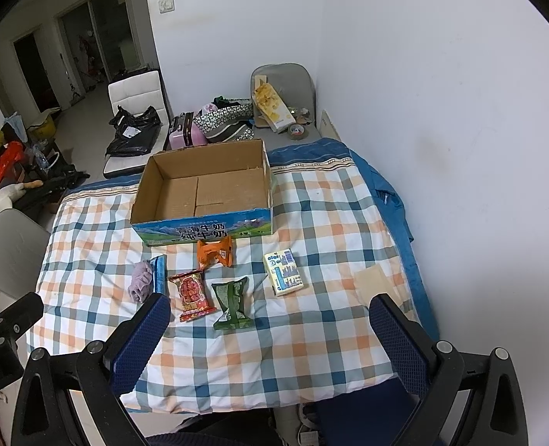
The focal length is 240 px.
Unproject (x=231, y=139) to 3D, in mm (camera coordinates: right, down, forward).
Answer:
(-240, -465, 1262)

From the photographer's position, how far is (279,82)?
1.217 metres

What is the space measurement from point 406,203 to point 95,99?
163.53 inches

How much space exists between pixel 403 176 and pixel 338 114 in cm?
59.7

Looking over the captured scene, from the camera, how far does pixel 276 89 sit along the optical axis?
1.240 meters

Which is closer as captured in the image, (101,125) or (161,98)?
(161,98)

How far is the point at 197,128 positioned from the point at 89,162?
61.62 inches

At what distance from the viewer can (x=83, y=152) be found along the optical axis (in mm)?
1928

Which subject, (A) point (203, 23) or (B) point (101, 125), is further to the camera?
(B) point (101, 125)

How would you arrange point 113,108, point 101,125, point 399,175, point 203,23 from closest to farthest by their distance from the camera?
point 399,175, point 203,23, point 113,108, point 101,125

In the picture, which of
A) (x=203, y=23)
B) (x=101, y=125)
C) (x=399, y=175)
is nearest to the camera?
(x=399, y=175)

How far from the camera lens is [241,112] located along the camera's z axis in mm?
1281

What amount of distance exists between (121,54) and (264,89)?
11.374ft

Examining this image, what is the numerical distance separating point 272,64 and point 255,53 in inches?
4.88

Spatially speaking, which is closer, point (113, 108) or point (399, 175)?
point (399, 175)

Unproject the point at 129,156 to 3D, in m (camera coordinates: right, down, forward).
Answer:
(-0.885, -0.413, 1.234)

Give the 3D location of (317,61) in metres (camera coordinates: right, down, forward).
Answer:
(0.256, -0.933, 1.135)

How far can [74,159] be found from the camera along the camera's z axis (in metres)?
1.874

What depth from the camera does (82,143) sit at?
2.010m

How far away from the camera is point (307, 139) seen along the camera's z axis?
1.308 m

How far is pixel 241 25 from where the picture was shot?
927 millimetres

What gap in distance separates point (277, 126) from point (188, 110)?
2.031 feet

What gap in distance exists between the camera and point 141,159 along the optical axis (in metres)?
1.239
